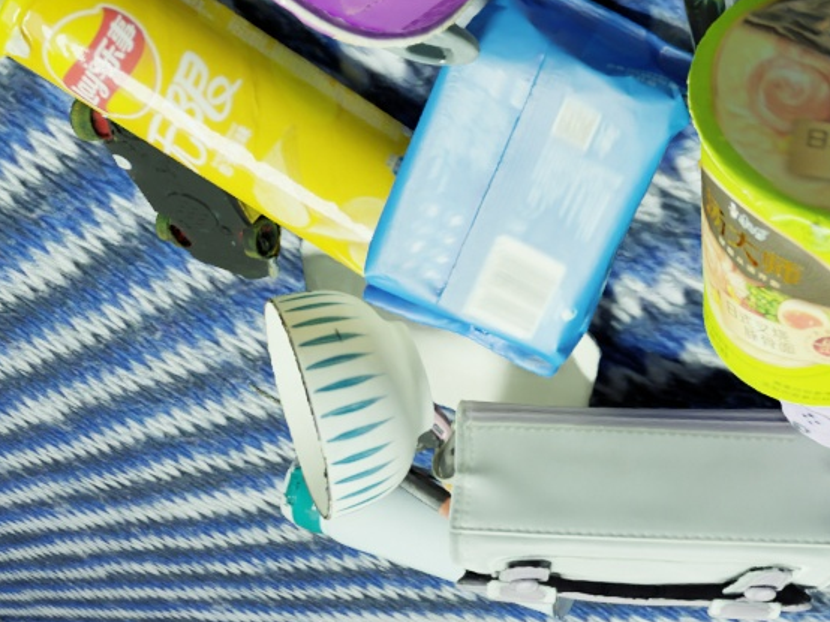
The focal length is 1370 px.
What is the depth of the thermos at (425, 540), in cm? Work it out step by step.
Edge pixels: (283, 494), (569, 601)
Physical span across the view ~ 21.8 cm
Apparent span = sqrt((569 - 283)**2 + (601 - 494)**2) = 305 px
Distance = focal length * physical span / apparent span = 1370 * 21.8 / 305 = 97.9 cm
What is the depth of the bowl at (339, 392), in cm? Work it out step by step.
Edge pixels: (305, 291), (366, 505)
Physical span across the view ~ 11.3 cm
Apparent span = sqrt((366 - 305)**2 + (505 - 291)**2) = 223 px
Distance = focal length * physical span / apparent span = 1370 * 11.3 / 223 = 69.4 cm
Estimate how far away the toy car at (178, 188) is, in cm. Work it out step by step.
Edge pixels: (71, 122), (279, 253)
Physical span across the view ~ 12.4 cm
Apparent span = sqrt((279 - 71)**2 + (253 - 122)**2) = 246 px
Distance = focal length * physical span / apparent span = 1370 * 12.4 / 246 = 69.1 cm
